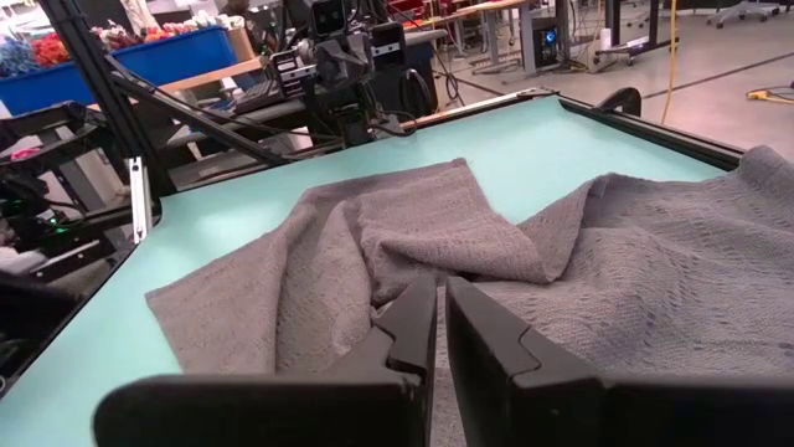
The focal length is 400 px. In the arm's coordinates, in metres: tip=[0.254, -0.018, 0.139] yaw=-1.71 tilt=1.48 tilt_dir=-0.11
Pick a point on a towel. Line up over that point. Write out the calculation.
Towel: at (496, 248)
Spot straight below the gripper: below the image
Gap right in the image ≈ 0.049 m
Gap up in the image ≈ 0.216 m
Image right, in the arm's axes = (cos(yaw), sin(yaw)) = (cos(-1.71), sin(-1.71)) = (-0.139, -0.990)
Image up, in the arm's axes = (-sin(yaw), cos(yaw)) = (0.990, -0.139)
Move = gap right × image right + gap up × image up = 0.049 × (-0.139, -0.990) + 0.216 × (0.990, -0.139) = (0.207, -0.079) m
New position = tip + move = (0.254, -0.018) + (0.207, -0.079) = (0.461, -0.097) m
Length of the move = √(0.207² + (-0.079)²) = 0.222 m
Lined up before the move (within 0.02 m)? 0.222 ≥ 0.02, so no
